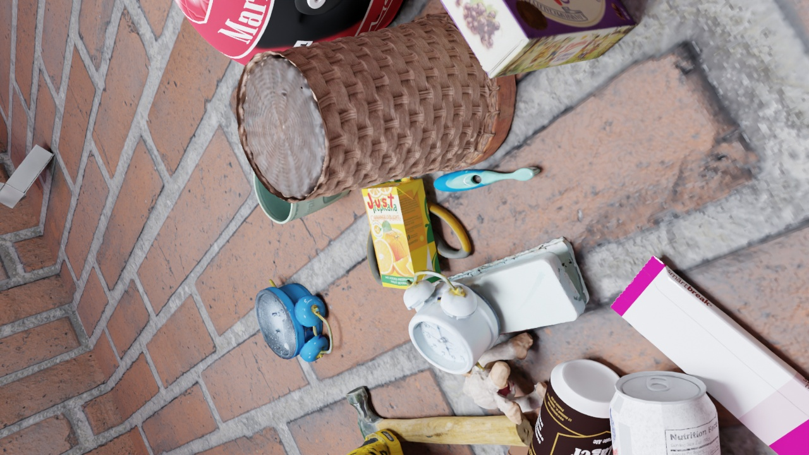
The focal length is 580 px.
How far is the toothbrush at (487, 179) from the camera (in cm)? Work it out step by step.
Edges: (433, 185), (540, 169)
Actual size across the view ≈ 10.8 cm
Size in pixels = √((540 − 433)² + (185 − 169)²) = 108 px
Depth = focal length × actual size / size in pixels = 580 × 10.8 / 108 = 58.0 cm
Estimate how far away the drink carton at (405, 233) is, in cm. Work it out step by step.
Edges: (385, 183), (404, 288)
Actual size across the view ≈ 11.9 cm
Size in pixels = √((404 − 385)² + (288 − 183)²) = 107 px
Depth = focal length × actual size / size in pixels = 580 × 11.9 / 107 = 64.5 cm
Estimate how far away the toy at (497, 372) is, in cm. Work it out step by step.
Edges: (463, 390), (533, 342)
Actual size across the view ≈ 9.1 cm
Size in pixels = √((533 − 463)² + (390 − 342)²) = 85 px
Depth = focal length × actual size / size in pixels = 580 × 9.1 / 85 = 62.1 cm
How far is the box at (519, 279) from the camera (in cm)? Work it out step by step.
Edges: (452, 281), (568, 240)
Actual size across the view ≈ 12.5 cm
Size in pixels = √((568 − 452)² + (281 − 240)²) = 123 px
Depth = focal length × actual size / size in pixels = 580 × 12.5 / 123 = 58.9 cm
